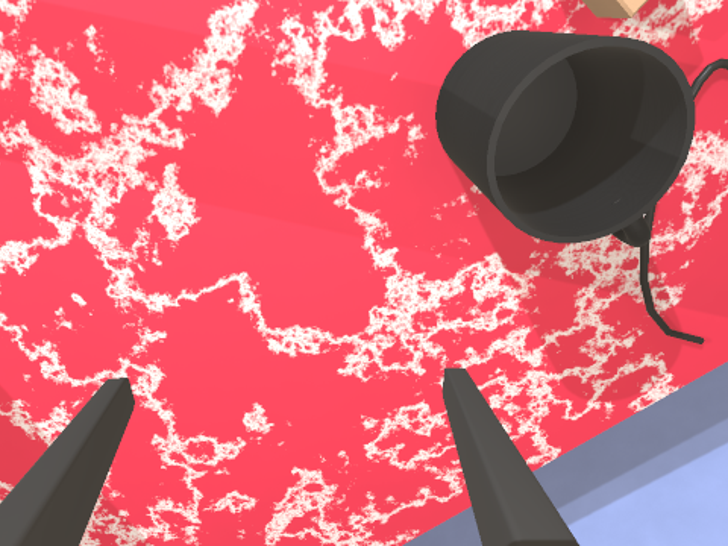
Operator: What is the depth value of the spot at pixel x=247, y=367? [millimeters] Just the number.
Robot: 352
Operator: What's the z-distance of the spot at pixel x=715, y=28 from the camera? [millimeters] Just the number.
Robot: 280
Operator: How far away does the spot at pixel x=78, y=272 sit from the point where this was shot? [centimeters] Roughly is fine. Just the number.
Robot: 31
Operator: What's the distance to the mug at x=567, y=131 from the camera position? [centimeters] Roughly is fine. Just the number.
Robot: 29
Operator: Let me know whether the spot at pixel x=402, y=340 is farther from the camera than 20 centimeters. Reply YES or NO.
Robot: YES
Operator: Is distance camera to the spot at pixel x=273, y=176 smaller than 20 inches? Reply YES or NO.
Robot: YES
